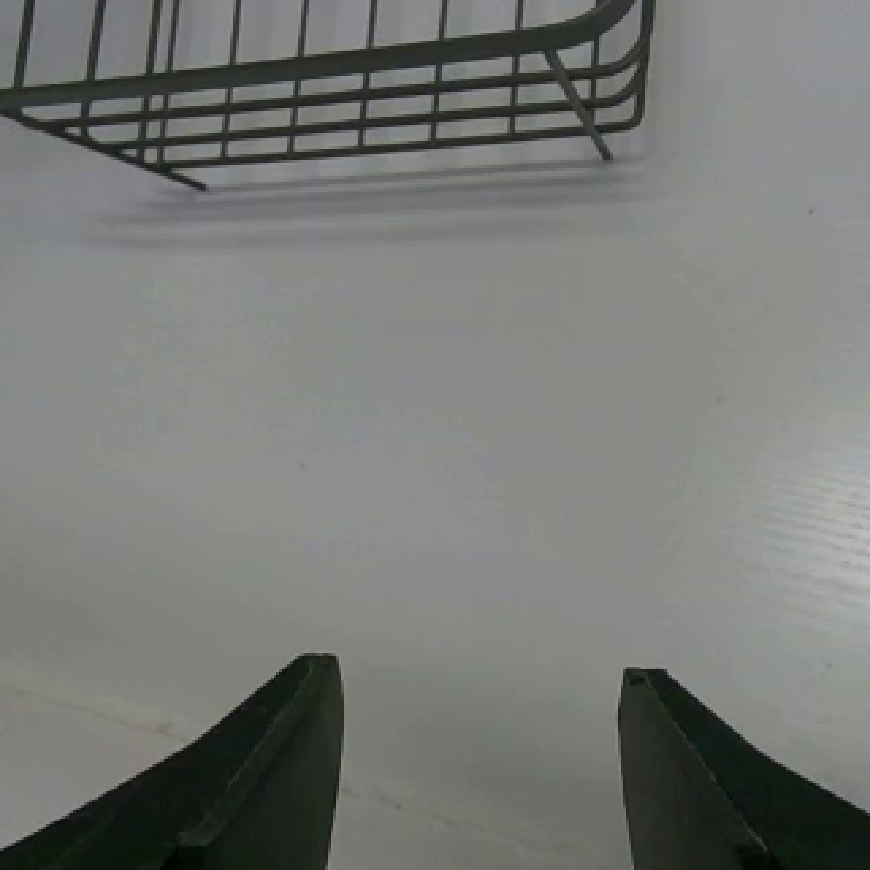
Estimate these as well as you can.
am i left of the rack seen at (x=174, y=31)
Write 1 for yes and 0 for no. 0
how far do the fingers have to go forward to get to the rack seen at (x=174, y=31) 376 mm.
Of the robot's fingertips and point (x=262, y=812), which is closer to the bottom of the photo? Point (x=262, y=812).
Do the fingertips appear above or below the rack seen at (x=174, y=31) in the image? Below.
